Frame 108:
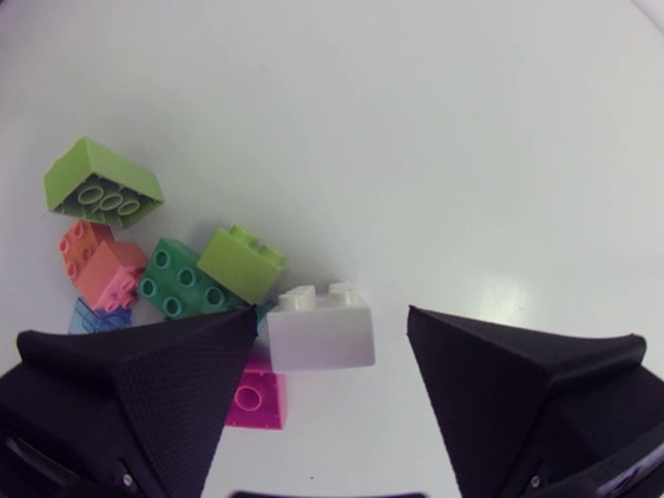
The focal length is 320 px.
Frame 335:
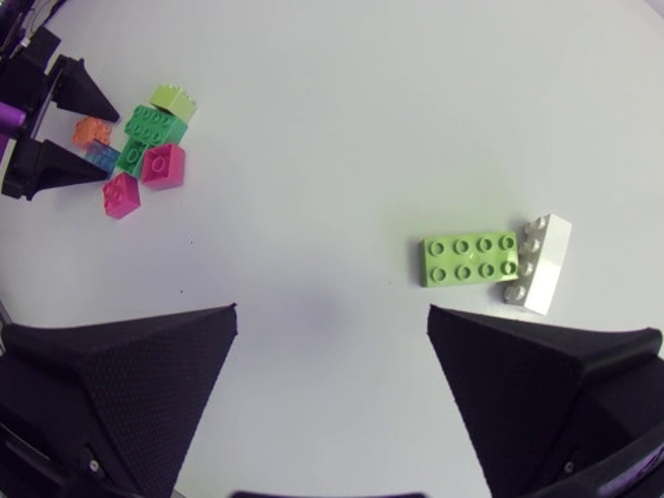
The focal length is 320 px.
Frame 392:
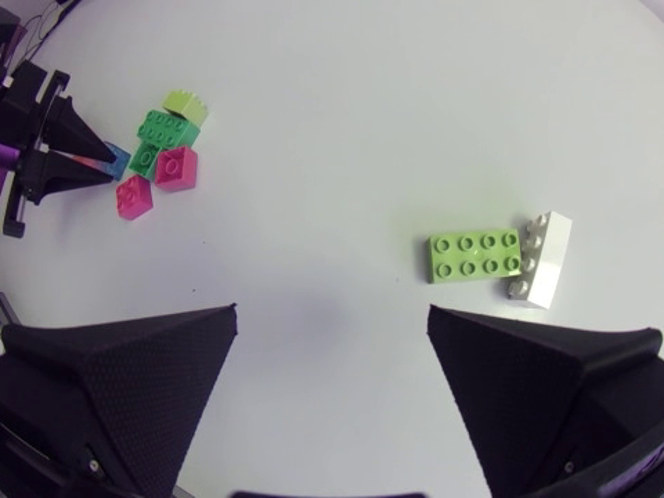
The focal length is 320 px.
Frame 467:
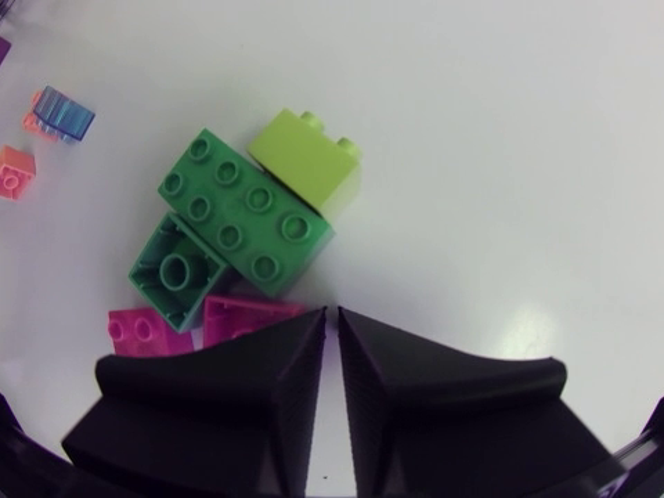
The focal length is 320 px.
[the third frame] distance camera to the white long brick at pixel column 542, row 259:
167mm
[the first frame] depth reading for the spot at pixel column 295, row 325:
94mm
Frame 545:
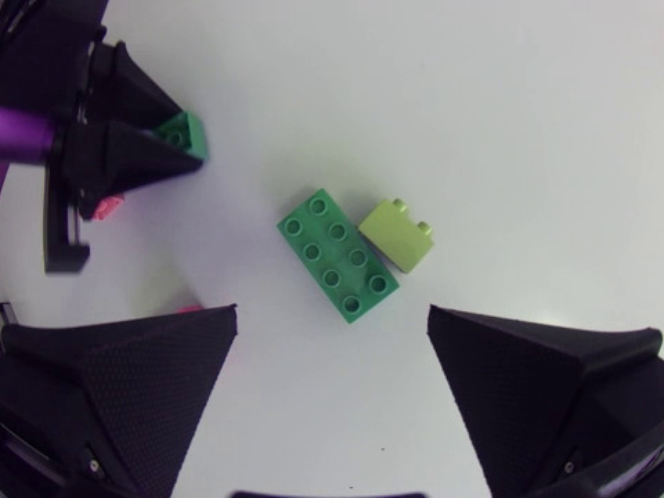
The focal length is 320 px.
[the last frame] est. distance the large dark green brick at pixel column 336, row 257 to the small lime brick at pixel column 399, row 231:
34mm
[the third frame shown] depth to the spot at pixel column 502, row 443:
64mm
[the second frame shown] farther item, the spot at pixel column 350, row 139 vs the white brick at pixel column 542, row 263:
the spot at pixel column 350, row 139
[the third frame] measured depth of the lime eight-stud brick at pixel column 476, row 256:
186mm
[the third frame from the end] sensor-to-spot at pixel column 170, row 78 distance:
280mm
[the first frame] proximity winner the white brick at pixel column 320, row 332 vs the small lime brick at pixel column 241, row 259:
the white brick
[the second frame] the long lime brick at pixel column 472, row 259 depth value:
180mm
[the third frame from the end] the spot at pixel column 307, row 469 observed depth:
202mm
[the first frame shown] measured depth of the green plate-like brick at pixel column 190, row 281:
133mm
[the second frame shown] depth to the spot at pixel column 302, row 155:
224mm
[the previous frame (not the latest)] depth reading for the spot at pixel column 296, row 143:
90mm
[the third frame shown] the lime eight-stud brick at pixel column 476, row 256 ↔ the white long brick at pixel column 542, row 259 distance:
45mm
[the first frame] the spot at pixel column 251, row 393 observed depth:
131mm
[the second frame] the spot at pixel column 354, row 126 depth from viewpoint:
221mm
